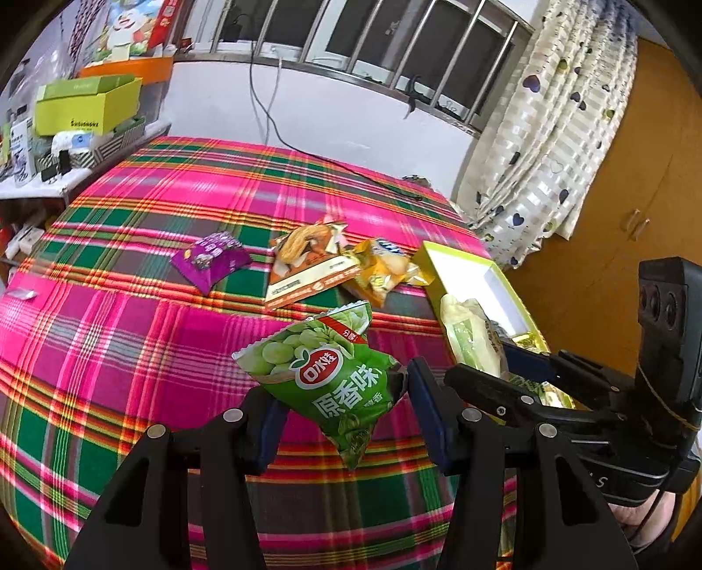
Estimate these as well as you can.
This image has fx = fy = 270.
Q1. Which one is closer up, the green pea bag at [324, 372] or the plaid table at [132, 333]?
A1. The closer one is the green pea bag.

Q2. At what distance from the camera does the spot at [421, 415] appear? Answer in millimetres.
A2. Depth: 91 millimetres.

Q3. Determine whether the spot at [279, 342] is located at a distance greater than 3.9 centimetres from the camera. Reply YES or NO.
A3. YES

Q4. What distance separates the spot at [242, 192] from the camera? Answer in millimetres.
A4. It's about 358 millimetres away.

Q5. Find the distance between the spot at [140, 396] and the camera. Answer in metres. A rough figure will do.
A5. About 0.14 metres from the camera.

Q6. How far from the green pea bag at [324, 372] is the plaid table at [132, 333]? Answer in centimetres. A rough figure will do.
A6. Close to 18 centimetres.

